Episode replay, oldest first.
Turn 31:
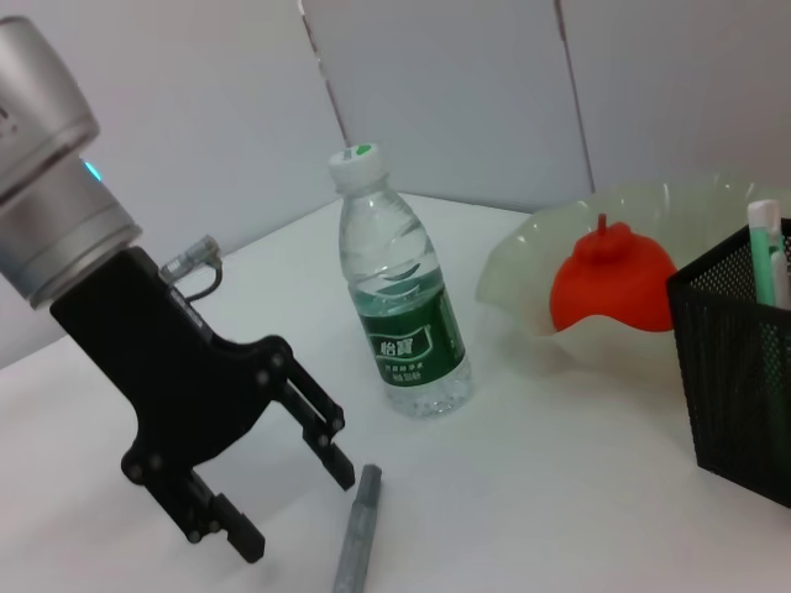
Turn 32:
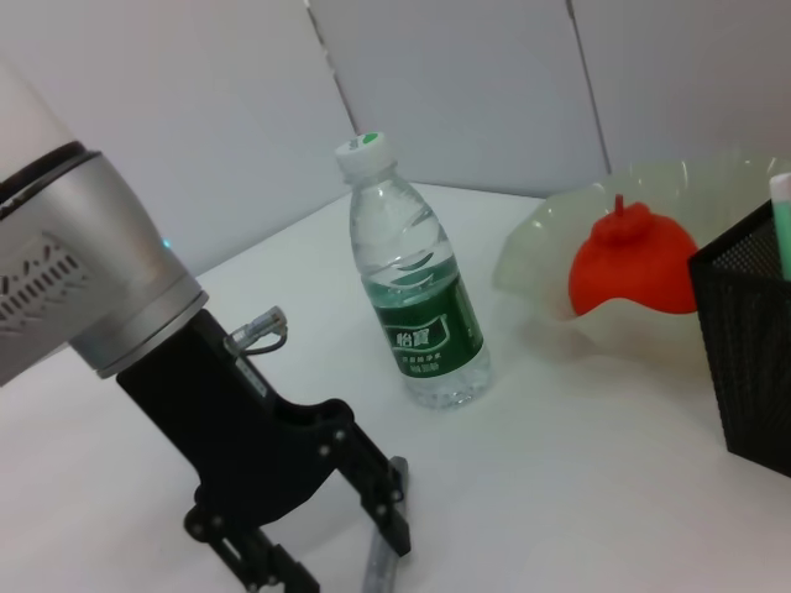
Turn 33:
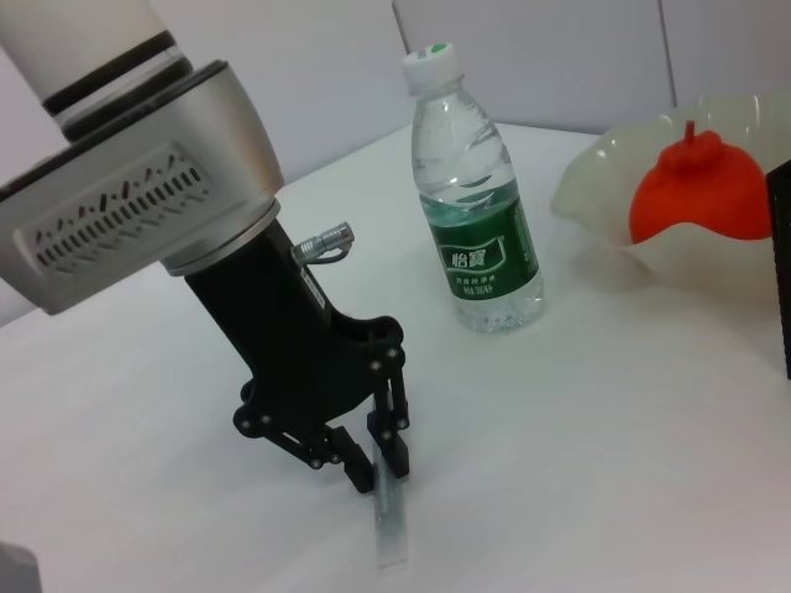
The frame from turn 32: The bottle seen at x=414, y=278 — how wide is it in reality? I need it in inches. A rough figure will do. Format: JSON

{"result_in": 2}

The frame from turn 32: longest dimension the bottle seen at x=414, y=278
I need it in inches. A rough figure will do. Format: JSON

{"result_in": 7}

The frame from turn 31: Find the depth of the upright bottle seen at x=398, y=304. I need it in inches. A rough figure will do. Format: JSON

{"result_in": 18}

